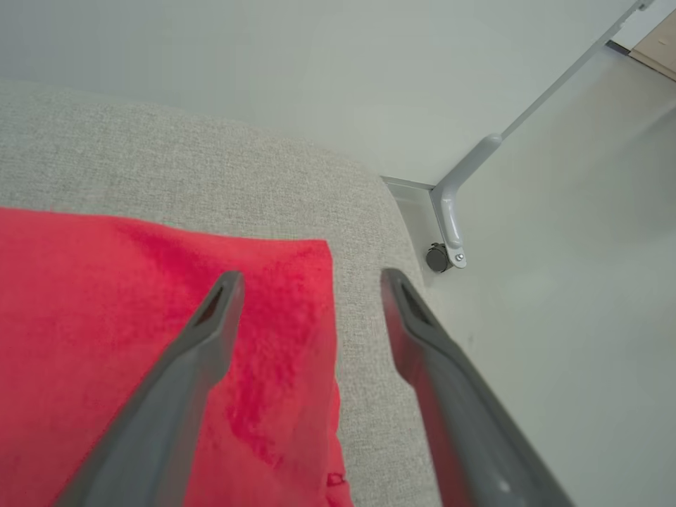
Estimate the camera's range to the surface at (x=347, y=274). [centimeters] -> roughly 23.9 cm
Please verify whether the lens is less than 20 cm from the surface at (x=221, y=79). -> no
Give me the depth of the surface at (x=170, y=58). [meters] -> roughly 0.473 m
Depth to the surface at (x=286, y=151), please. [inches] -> roughly 11.0 in
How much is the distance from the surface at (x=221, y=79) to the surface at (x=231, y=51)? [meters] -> roughly 0.050 m
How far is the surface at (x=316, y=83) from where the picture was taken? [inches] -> roughly 21.4 in
